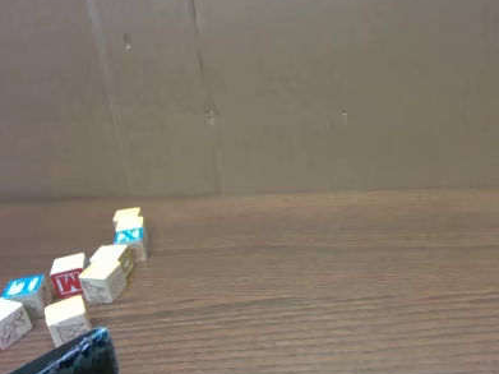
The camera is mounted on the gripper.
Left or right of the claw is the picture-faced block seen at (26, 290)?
left
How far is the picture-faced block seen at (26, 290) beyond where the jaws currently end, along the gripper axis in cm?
around 24.4 centimeters
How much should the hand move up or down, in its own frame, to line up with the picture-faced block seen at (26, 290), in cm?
down: 16.8 centimeters
